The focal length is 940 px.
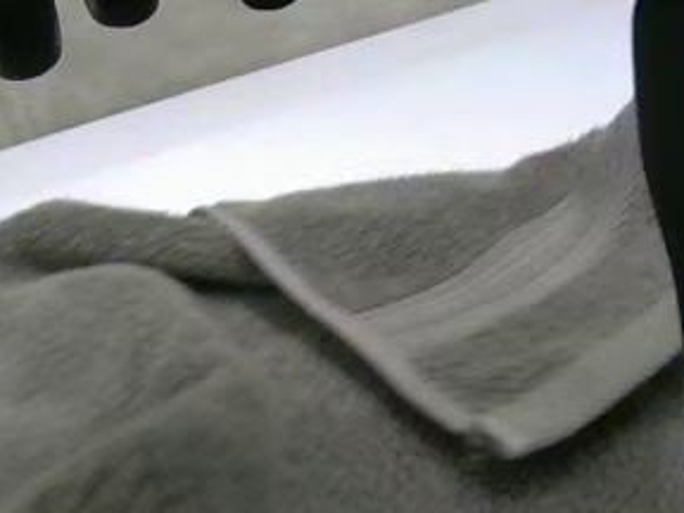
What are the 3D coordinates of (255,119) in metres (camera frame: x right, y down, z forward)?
(-0.066, -0.101, 0.710)

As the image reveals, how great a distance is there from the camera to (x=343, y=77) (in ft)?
2.538

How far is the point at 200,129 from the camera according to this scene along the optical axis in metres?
0.712

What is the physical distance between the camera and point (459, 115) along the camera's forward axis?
2.132 feet

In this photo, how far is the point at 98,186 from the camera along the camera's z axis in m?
0.632

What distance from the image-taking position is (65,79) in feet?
2.458

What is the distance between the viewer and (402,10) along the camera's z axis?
0.902 metres

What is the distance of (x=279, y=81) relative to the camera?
79.0 cm

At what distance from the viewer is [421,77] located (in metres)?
0.738

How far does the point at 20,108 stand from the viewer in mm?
736
